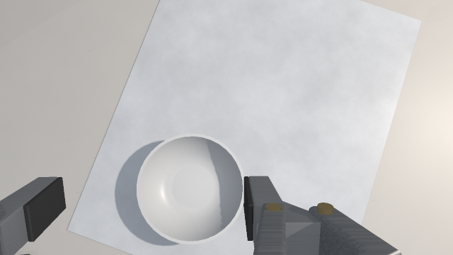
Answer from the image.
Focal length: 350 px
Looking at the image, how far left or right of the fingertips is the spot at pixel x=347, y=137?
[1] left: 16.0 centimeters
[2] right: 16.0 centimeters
2
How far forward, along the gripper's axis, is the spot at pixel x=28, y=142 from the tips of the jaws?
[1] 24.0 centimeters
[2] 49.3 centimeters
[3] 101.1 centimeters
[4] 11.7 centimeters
1
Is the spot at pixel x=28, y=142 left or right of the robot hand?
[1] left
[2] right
1
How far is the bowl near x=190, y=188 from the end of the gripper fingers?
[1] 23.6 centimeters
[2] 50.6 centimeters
1
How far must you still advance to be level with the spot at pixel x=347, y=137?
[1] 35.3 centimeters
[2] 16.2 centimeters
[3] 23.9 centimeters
3
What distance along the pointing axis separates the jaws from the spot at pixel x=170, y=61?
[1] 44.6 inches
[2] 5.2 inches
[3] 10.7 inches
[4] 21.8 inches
3
